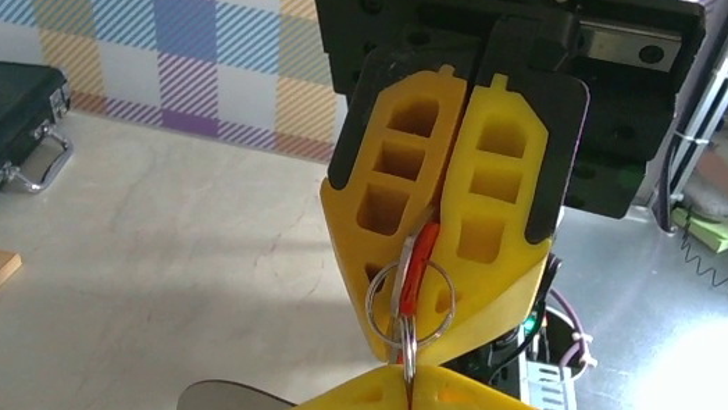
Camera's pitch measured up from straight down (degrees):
53°
